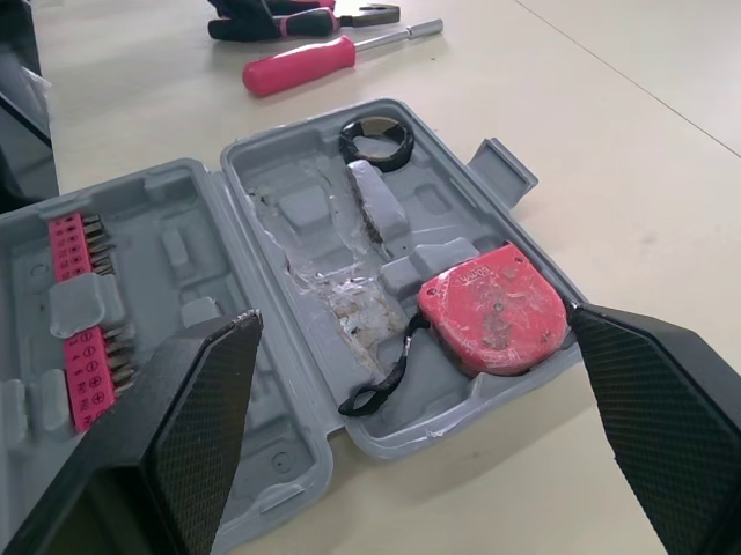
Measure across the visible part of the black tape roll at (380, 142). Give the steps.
True size ≈ 4.5 cm
Endpoints: (340, 133), (411, 150)
Apparent size = √((411 − 340)² + (150 − 133)²) = 73 px
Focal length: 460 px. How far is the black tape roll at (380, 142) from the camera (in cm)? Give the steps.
Depth = focal length × true size / apparent size = 460 × 4.5 / 73 = 28.4 cm
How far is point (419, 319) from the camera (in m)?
0.207
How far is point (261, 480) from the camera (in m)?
0.164
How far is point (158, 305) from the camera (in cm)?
21.3
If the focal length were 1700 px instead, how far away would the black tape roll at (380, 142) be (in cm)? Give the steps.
Depth = focal length × true size / apparent size = 1700 × 4.5 / 73 = 104.8 cm
